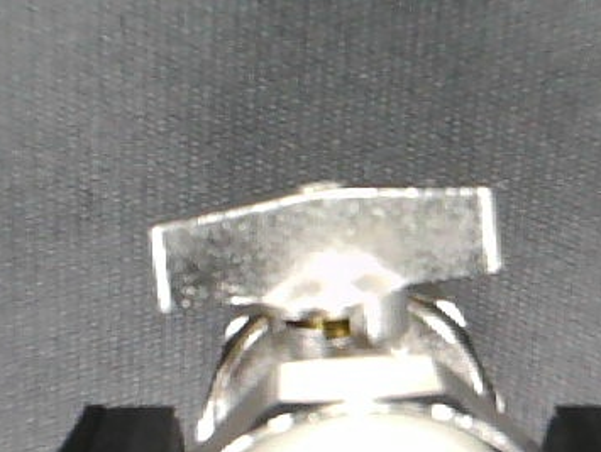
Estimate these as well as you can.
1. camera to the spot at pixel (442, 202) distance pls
The spot at pixel (442, 202) has a depth from the camera of 109 mm.
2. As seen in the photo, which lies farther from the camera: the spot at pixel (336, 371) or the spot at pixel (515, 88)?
Measured from the camera, the farther of the spot at pixel (336, 371) and the spot at pixel (515, 88) is the spot at pixel (515, 88).
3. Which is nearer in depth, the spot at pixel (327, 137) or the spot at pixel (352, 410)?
Of the spot at pixel (352, 410) and the spot at pixel (327, 137), the one nearer the lens is the spot at pixel (352, 410).
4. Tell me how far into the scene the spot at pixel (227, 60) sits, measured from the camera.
The spot at pixel (227, 60) appears at a camera distance of 169 mm.
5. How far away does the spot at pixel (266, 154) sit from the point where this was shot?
In this image, the depth of the spot at pixel (266, 154) is roughly 171 mm.
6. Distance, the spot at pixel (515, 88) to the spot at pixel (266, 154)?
Straight-line distance, the spot at pixel (515, 88) to the spot at pixel (266, 154): 52 mm.
